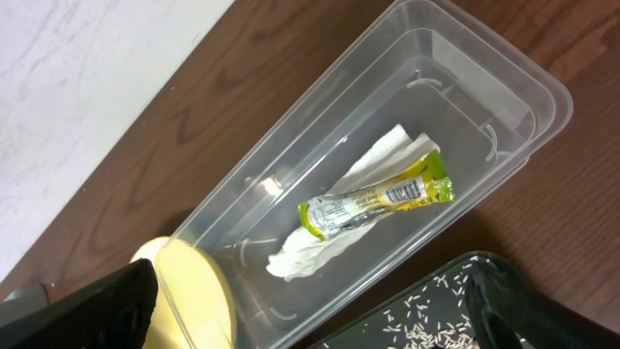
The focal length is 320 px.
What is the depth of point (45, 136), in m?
0.407
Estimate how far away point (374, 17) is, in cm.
32.6
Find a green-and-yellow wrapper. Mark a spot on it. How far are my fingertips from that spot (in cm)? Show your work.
Where the fingertips would meet: at (306, 288), depth ≈ 9.5 cm
Green-and-yellow wrapper: at (378, 198), depth ≈ 24.8 cm
Forward = object depth - fingertip depth = 24.8 - 9.5 = 15.3 cm
Right of the fingertips ≈ 5.6 cm
Down from the fingertips ≈ -1.5 cm
Straight-line distance = √(forward² + right² + down²) = √(15.3² + 5.6² + (-1.5)²) = 16.4 cm
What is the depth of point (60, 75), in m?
0.359
